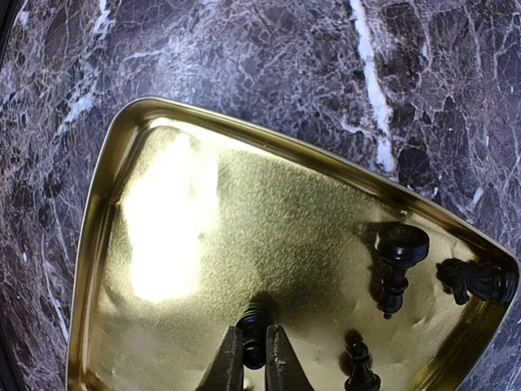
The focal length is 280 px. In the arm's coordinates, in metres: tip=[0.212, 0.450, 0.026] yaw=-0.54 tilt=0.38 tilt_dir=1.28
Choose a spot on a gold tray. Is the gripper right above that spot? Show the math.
Gold tray: at (212, 211)
Spot straight below the gripper: (256, 324)
Error right in the image ≈ -0.016 m
Error up in the image ≈ 0.045 m
Image right, in the arm's axes = (cos(yaw), sin(yaw)) = (cos(-0.54), sin(-0.54)) = (0.858, -0.514)
Image up, in the arm's axes = (-sin(yaw), cos(yaw)) = (0.514, 0.858)
Move = error right × image right + error up × image up = -0.016 × (0.858, -0.514) + 0.045 × (0.514, 0.858) = (0.009, 0.047) m
New position = tip + move = (0.212, 0.450) + (0.009, 0.047) = (0.221, 0.497) m
Length of the move = √(0.009² + 0.047²) = 0.048 m
Lined up (within 0.02 m)? 0.048 ≥ 0.02, so no
